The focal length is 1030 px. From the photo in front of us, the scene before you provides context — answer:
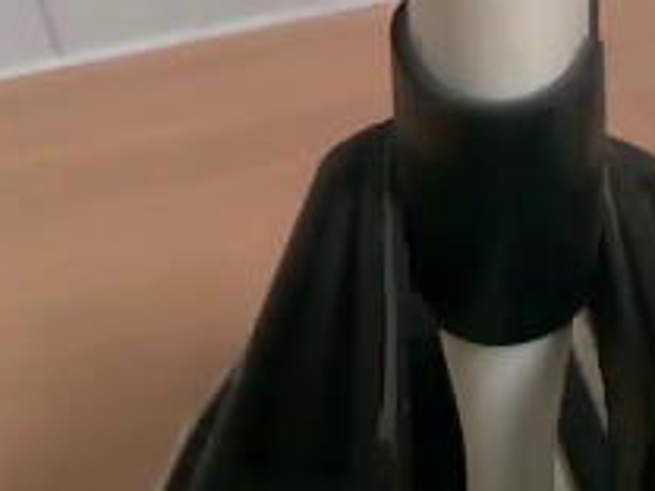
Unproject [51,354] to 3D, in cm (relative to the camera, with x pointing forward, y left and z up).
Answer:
(45.9, 11.7, -4.7)

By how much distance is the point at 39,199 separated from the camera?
1.761 ft

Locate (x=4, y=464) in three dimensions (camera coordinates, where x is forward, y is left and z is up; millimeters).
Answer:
(419, 125, -86)

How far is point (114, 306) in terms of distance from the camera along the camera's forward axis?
476mm

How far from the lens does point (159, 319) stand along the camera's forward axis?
0.469 meters

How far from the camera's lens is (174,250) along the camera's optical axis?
0.501m

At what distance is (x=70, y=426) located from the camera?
43.0 centimetres

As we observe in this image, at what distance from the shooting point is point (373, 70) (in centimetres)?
59.6

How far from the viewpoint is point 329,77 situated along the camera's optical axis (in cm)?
59.7

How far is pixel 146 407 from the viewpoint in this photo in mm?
432

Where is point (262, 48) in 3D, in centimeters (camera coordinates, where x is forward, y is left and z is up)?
(62.4, 3.6, 12.0)

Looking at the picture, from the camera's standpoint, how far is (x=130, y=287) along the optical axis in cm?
48.4
